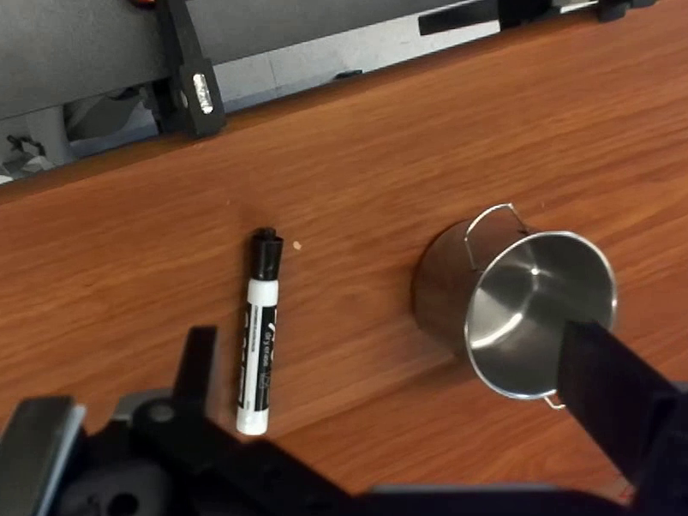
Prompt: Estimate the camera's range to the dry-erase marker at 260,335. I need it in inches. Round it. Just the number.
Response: 14

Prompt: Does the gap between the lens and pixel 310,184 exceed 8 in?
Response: yes

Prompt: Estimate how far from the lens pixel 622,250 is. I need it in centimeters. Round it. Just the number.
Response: 46

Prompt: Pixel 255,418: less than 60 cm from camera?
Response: yes

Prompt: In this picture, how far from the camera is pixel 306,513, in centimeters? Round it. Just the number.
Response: 8

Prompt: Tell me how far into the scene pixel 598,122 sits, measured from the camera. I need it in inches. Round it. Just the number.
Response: 17

